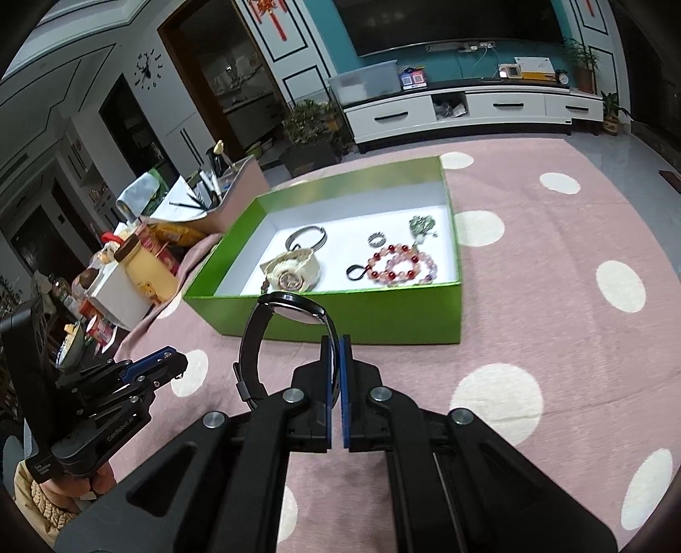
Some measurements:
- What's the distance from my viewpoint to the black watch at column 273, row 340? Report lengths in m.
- 0.267 metres
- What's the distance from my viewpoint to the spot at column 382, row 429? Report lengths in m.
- 0.070 metres
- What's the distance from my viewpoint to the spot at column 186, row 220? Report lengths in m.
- 0.448 metres
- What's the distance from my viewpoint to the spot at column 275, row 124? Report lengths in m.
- 3.313 metres
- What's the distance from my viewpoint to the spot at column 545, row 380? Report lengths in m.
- 0.138 metres
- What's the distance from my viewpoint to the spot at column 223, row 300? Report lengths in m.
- 0.228 metres
